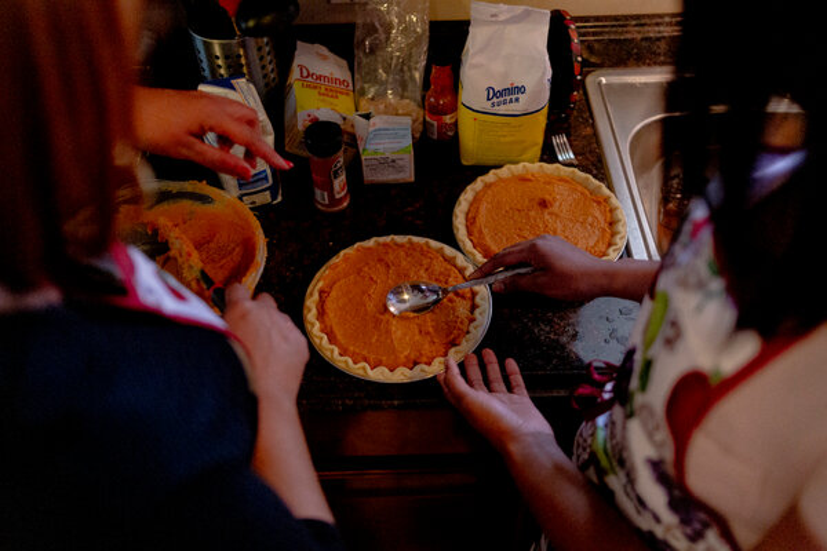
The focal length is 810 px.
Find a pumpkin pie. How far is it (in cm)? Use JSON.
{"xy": [382, 331], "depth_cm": 101.8}
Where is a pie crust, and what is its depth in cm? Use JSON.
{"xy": [382, 313], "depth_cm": 103.5}
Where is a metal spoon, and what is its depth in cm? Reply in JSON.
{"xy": [436, 292], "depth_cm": 104.0}
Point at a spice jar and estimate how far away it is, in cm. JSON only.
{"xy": [327, 165], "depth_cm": 107.5}
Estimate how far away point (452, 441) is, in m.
0.999
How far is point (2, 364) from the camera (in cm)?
61.1
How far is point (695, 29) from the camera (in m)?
0.583
